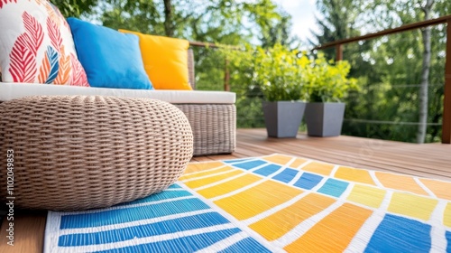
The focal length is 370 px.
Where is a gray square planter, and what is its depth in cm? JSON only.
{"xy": [283, 117], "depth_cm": 286.9}
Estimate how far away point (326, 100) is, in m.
3.088
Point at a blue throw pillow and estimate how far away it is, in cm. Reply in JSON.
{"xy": [109, 56], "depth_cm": 207.5}
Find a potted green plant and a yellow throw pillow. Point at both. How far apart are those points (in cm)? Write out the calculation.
Potted green plant: pixel (280, 89), depth ≈ 296.0 cm
Yellow throw pillow: pixel (164, 60), depth ≈ 234.1 cm
Difference in the image plane ≈ 83.2 cm
Depth difference = 296.0 - 234.1 = 61.9 cm
Total distance = sqrt(difference in the image plane^2 + depth difference^2) = sqrt(83.2^2 + 61.9^2) = 103.7 cm
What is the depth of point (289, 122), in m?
2.908
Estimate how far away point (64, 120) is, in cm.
117.3
